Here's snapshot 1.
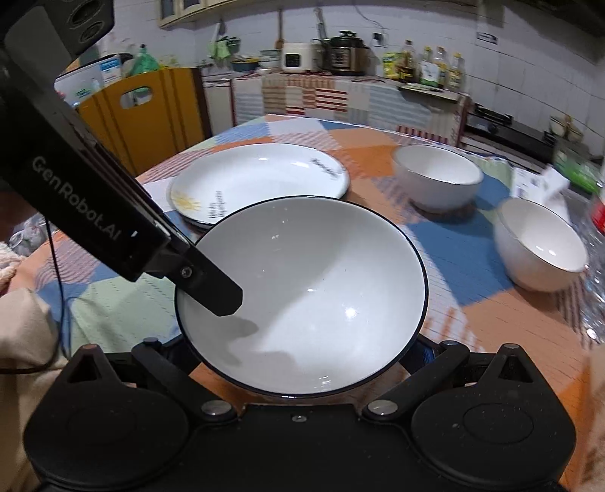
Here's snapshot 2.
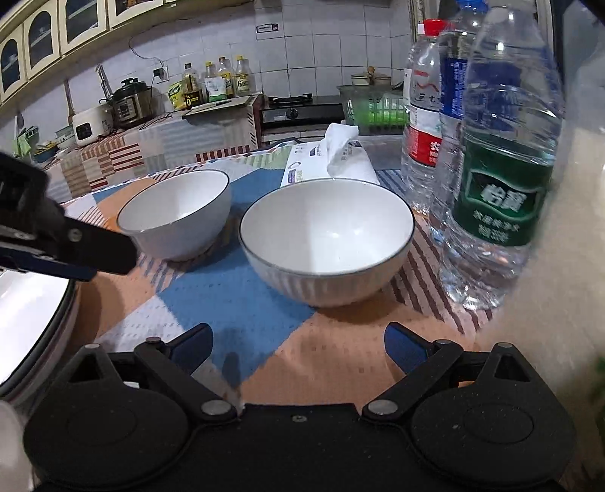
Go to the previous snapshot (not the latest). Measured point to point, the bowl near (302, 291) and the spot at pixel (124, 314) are 7.2 in apart.
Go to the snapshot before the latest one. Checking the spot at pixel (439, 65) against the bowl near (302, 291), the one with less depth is the bowl near (302, 291).
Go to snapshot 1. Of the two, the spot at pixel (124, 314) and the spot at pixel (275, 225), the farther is the spot at pixel (124, 314).
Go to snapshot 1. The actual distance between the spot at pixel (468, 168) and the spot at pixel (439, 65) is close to 54.1 in.
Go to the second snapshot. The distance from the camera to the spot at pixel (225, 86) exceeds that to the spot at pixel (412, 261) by 41.0 in.
